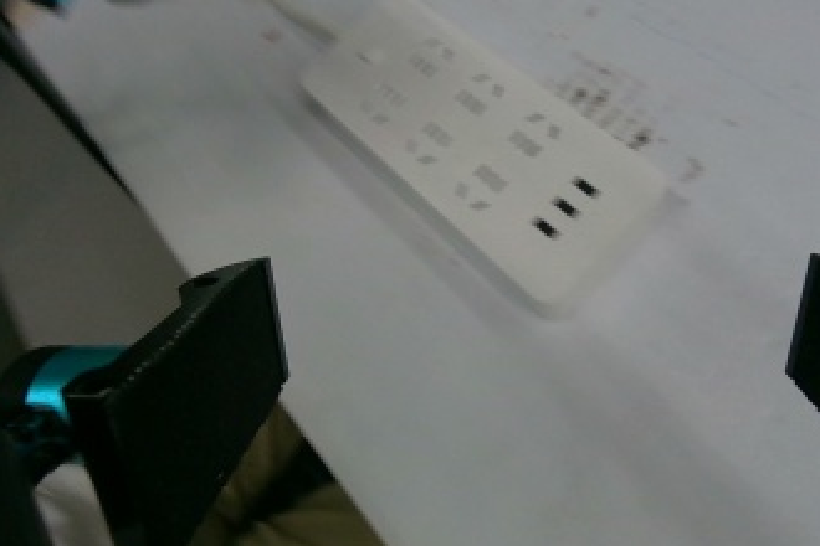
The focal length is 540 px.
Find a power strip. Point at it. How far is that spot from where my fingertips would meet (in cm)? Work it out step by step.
Where the fingertips would meet: at (523, 308), depth ≈ 11.2 cm
Power strip: at (542, 192), depth ≈ 26.5 cm
Forward = object depth - fingertip depth = 26.5 - 11.2 = 15.3 cm
Right of the fingertips ≈ 2.1 cm
Down from the fingertips ≈ -4.8 cm
Straight-line distance = √(forward² + right² + down²) = √(15.3² + 2.1² + (-4.8)²) = 16.2 cm
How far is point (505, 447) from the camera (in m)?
0.258
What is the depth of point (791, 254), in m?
0.256
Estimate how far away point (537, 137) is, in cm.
27.5
